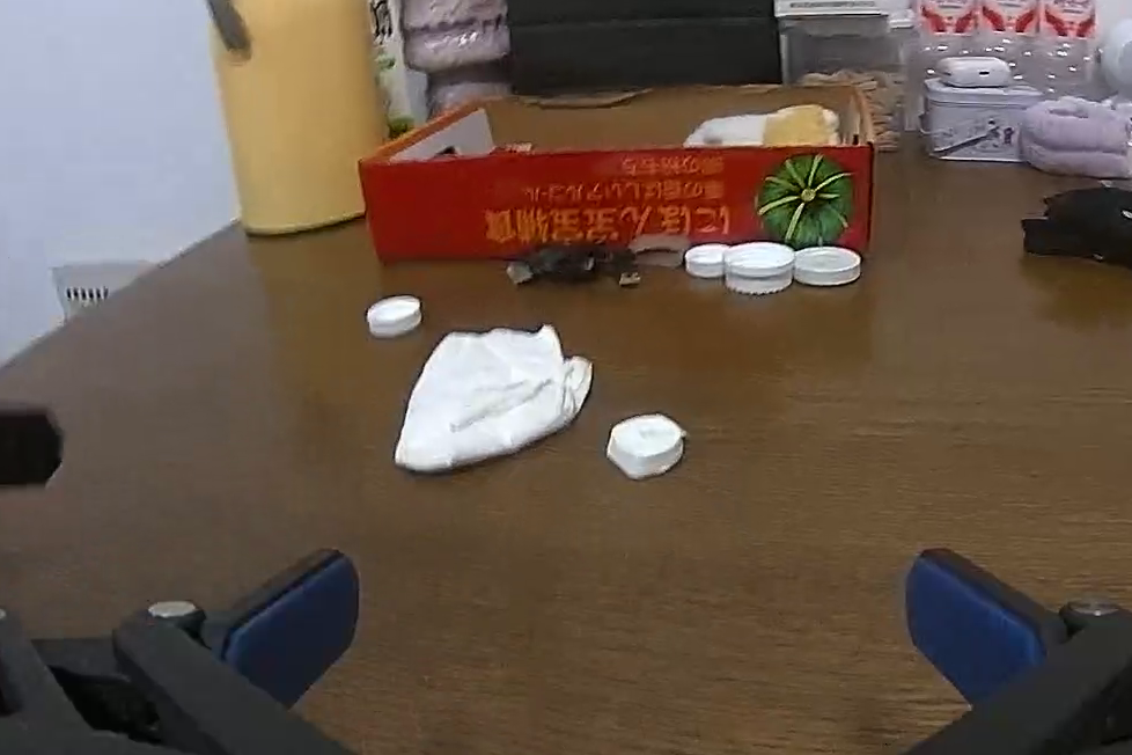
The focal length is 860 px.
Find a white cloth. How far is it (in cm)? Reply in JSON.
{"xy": [493, 394], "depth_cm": 35.5}
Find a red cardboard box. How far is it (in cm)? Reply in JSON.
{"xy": [499, 175], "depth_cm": 51.2}
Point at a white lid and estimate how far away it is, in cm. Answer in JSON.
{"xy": [396, 316], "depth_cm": 45.1}
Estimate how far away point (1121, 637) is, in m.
0.078
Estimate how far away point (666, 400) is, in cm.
36.7
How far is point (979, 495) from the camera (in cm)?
28.5
